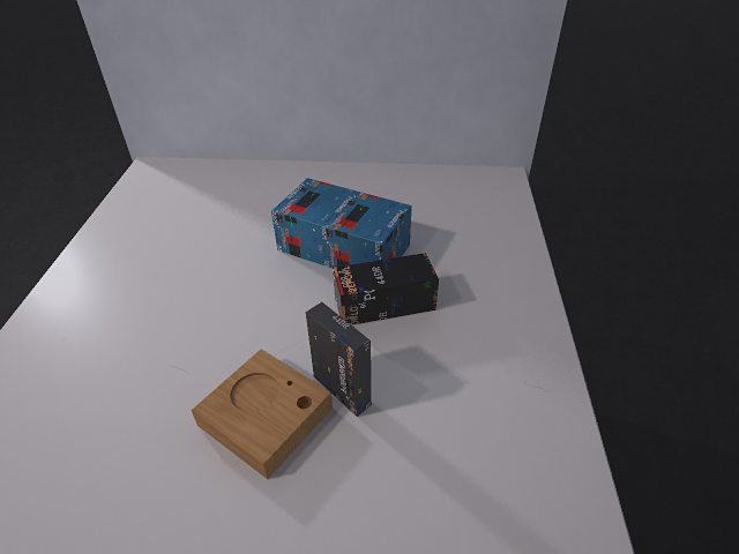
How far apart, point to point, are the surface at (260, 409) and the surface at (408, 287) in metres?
roughly 0.21 m
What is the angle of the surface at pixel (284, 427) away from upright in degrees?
roughly 90°
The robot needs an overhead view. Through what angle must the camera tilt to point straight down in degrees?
roughly 48°
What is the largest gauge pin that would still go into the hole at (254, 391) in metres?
roughly 0.05 m
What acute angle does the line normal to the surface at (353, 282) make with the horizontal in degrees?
roughly 90°
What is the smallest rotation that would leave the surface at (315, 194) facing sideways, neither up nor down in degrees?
roughly 90°
